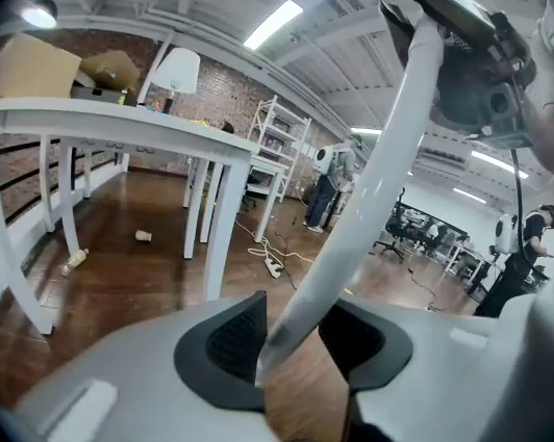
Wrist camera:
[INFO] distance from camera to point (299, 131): 368 cm
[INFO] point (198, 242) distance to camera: 119 cm
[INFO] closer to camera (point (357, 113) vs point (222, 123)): Point (222, 123)
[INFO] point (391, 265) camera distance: 209 cm
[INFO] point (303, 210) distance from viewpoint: 366 cm
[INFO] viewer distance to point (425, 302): 132 cm
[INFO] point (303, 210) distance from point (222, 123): 258 cm
